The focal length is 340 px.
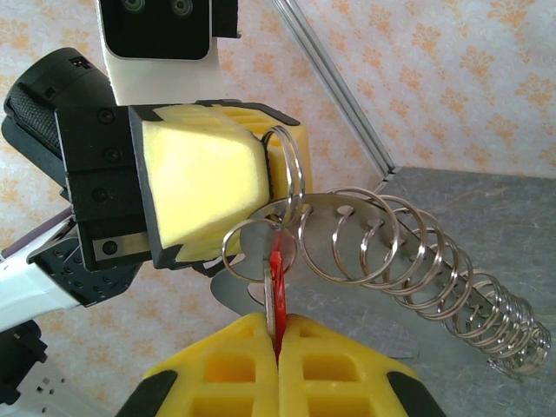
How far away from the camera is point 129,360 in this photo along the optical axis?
30.34 inches

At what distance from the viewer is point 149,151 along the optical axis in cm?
9.1

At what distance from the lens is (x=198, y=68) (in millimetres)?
148

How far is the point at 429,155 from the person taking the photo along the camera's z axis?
2.541 ft

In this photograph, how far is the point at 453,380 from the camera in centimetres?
41.8

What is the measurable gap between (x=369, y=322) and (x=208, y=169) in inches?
21.48

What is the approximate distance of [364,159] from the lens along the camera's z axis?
36.19 inches

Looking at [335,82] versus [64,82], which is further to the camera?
[335,82]

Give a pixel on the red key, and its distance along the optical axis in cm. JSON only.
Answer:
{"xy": [276, 281], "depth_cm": 8.7}

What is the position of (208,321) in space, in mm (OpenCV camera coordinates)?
(-178, 284, 829)

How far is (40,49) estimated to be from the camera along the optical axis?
61.5 centimetres

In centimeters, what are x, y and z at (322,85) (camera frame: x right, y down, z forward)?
(10.2, -29.6, 83.5)

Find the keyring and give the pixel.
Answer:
(382, 248)

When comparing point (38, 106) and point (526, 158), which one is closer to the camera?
point (38, 106)

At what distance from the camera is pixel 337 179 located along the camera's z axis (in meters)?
0.899

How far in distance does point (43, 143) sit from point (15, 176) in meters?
0.558

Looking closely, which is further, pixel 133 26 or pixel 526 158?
pixel 526 158

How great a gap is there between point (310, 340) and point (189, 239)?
41 millimetres

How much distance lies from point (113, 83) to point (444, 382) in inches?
18.81
